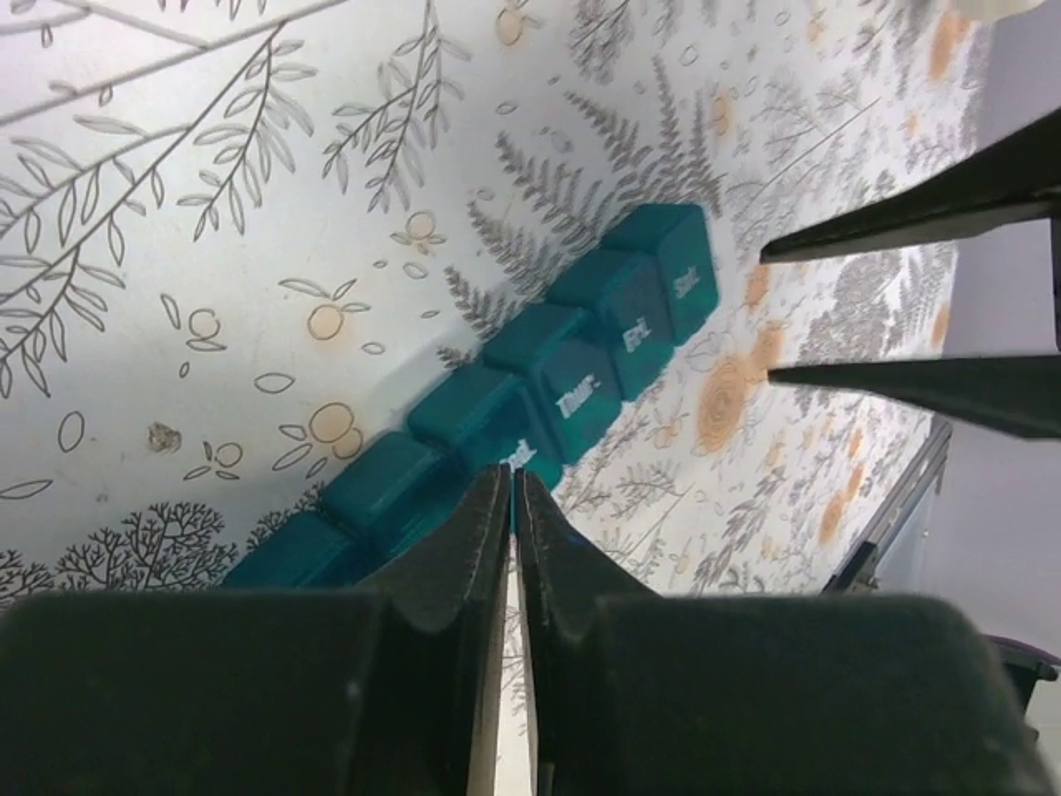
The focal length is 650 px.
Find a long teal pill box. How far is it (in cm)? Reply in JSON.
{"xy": [668, 232], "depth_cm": 19.3}
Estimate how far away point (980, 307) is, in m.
0.569
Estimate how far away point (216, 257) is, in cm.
12.7
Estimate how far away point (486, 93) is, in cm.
16.2
